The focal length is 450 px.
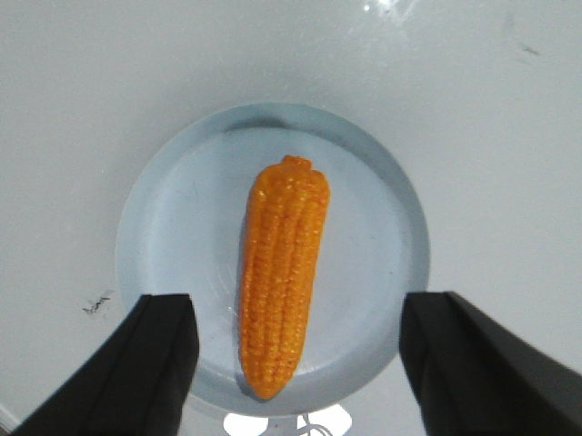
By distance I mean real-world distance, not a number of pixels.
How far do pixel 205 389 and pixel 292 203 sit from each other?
0.438 ft

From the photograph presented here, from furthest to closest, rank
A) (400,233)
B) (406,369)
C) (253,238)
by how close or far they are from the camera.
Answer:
1. (400,233)
2. (253,238)
3. (406,369)

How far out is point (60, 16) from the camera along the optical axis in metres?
0.28

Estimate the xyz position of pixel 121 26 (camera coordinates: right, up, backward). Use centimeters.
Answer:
(-10.2, 11.1, -27.7)

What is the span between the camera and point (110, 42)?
27.7cm

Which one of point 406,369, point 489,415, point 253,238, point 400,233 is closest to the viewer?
point 489,415

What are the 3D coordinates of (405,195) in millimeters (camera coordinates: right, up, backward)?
(72, 7, -274)

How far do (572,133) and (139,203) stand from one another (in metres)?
0.27

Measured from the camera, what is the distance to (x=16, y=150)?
0.28 m

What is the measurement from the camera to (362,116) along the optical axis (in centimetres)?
27.7

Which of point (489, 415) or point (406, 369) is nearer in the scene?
point (489, 415)

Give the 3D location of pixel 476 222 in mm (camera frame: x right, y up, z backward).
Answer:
(116, -10, -277)

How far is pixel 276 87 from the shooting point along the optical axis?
27.7 cm

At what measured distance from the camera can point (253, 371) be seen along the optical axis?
0.800ft

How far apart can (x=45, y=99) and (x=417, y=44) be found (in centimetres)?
23.0

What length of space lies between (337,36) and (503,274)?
7.01 inches

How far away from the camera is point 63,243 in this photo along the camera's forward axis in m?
0.28

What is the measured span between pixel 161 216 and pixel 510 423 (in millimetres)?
235

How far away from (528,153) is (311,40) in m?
0.15

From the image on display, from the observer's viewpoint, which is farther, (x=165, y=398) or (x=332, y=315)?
(x=332, y=315)

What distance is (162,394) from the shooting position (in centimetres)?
8.3

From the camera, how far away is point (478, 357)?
0.09 m

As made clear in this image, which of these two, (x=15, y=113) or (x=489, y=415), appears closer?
(x=489, y=415)
